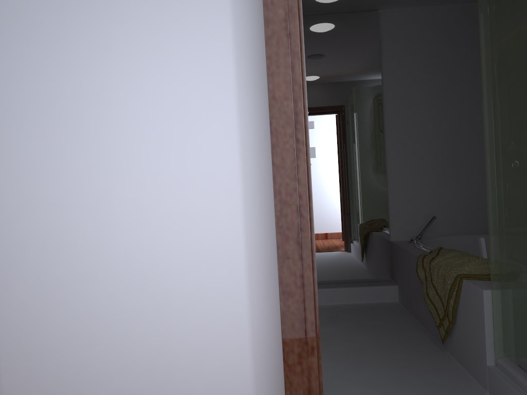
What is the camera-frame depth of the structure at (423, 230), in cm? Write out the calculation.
Edges: (436, 216), (411, 242)
Real size across the line of sight ≈ 27.7 cm
Size in the image = √((436 - 411)² + (242 - 216)²) = 36 px
Focal length ≈ 460 px
Distance = focal length · real size / size in the image = 460 · 27.7 / 36 = 353.9 cm
